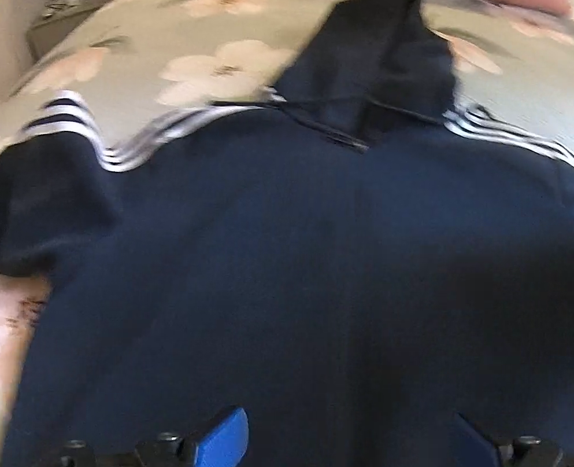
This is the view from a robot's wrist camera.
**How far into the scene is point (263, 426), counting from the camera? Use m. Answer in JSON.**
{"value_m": 0.232}

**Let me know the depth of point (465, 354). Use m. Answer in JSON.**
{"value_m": 0.251}

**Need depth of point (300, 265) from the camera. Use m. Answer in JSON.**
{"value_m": 0.310}

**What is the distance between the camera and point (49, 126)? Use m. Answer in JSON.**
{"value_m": 0.371}

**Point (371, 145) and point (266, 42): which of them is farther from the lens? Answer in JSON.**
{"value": "point (266, 42)"}

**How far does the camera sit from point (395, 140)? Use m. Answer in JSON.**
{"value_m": 0.404}

